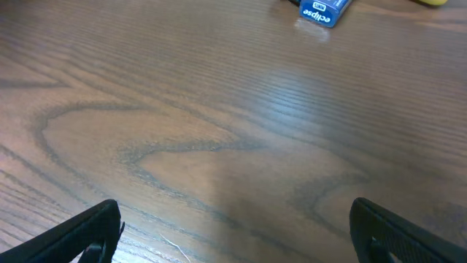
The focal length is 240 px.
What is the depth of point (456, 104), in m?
0.200
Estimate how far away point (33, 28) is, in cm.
26.2
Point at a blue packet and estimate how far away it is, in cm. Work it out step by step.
Position in the image: (322, 11)
Opposite edges: (300, 13), (341, 13)
Size in the image = 341 - 300 = 41 px
Physical size ≈ 4.1 cm
Distance = focal length · physical size / size in the image = 240 · 4.1 / 41 = 24.0 cm
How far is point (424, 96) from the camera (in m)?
0.204
